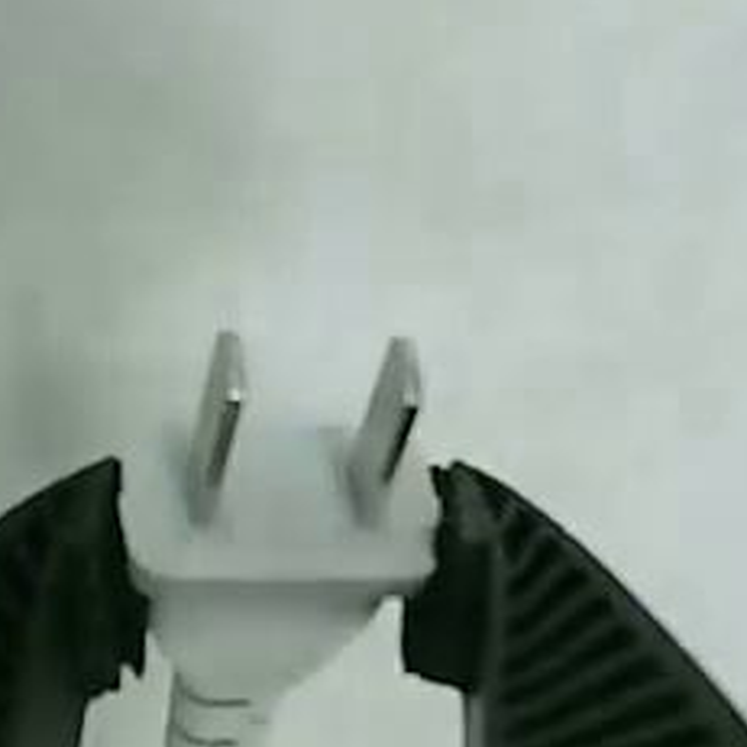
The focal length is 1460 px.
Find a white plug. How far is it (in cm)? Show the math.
Location: (270, 548)
Edges: (135, 568), (433, 527)
Apparent size = sqrt((433 - 135)^2 + (568 - 527)^2) = 301 px
True size: about 2.6 cm
Distance = focal length * true size / apparent size = 1460 * 2.6 / 301 = 12.6 cm
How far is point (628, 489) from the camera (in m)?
0.18
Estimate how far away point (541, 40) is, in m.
0.15
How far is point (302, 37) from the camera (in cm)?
15.6
